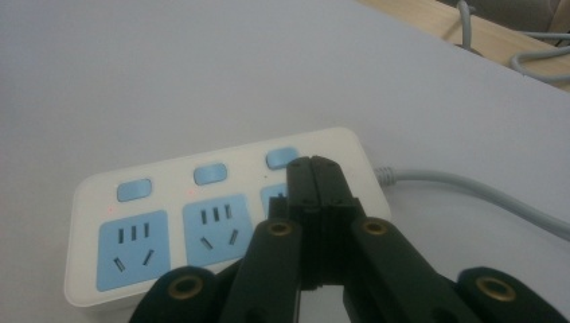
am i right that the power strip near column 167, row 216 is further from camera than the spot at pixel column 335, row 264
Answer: yes
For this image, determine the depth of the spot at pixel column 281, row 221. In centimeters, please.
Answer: about 7.7 centimeters
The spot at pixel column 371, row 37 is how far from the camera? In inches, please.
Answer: about 11.0 inches
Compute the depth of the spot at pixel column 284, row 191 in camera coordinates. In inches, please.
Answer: about 6.4 inches
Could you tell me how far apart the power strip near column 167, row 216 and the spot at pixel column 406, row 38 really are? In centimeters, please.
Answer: about 26.5 centimeters
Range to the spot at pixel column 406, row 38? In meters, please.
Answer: about 0.281 meters
